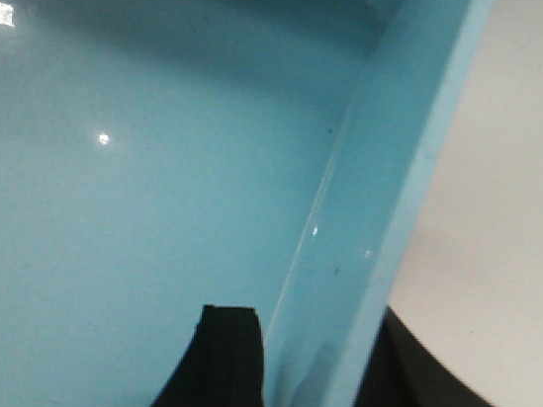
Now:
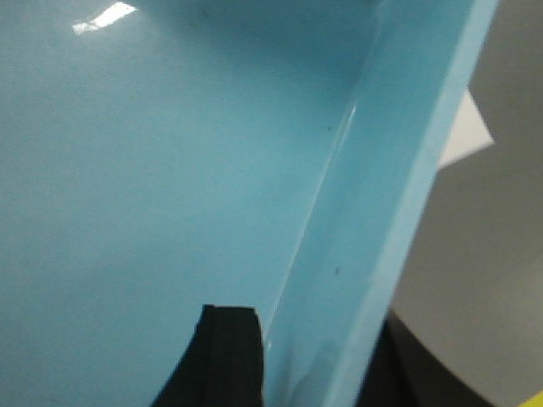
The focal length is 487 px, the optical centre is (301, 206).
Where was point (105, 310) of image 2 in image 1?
[108, 311]
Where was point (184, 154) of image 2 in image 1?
[186, 157]
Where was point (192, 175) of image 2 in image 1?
[194, 177]
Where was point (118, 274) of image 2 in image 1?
[121, 275]
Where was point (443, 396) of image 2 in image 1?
on the gripper
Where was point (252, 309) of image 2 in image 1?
on the gripper
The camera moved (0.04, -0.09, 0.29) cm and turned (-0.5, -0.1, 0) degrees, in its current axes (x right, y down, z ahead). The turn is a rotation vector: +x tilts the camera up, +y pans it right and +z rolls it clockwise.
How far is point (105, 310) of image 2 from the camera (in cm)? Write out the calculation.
Match in image 1: (108, 311)
Lens distortion: small
Corrected for the turn = (108, 311) rotated by (0.5, 0.1, 0) degrees = (109, 306)
Disparity in x = 109 - 105 = 4 px, too small to triangulate
Depth by eye: about 19.1 cm
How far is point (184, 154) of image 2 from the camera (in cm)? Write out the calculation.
Match in image 1: (186, 157)
Lens distortion: small
Corrected for the turn = (186, 157) rotated by (0.5, 0.1, 0) degrees = (187, 153)
Disparity in x = 187 - 184 = 3 px, too small to triangulate
Depth by eye: about 19.7 cm
